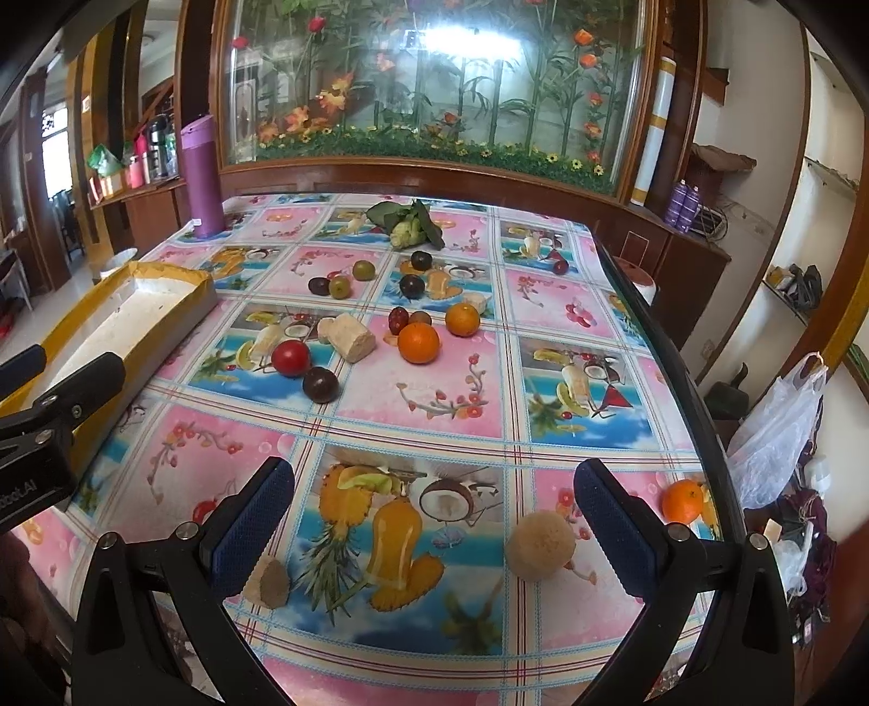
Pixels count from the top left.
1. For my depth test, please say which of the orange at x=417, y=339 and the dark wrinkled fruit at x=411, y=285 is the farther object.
The dark wrinkled fruit.
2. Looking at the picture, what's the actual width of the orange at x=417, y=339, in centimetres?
3.5cm.
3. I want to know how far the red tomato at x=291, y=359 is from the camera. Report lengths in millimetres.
242mm.
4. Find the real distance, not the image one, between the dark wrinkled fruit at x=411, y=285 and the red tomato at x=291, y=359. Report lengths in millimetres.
153mm.
